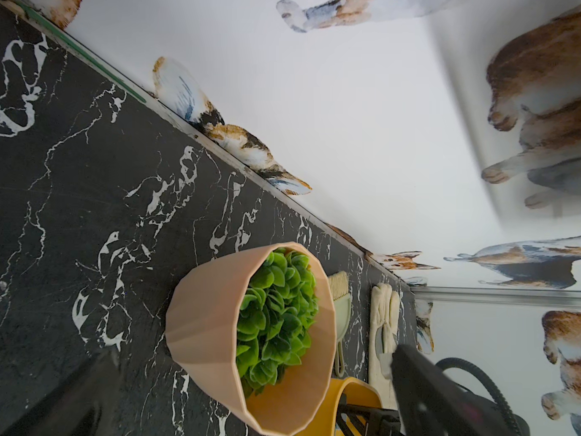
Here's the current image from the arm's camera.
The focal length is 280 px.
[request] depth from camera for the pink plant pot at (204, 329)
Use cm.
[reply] 21.1
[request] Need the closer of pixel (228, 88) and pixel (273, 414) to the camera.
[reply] pixel (273, 414)
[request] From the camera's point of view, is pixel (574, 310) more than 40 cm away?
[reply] yes
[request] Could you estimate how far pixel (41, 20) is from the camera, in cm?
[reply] 21.8
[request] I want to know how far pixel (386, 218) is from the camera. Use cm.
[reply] 53.9
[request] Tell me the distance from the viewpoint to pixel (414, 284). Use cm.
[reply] 93.9
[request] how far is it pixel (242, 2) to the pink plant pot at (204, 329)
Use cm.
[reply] 23.9
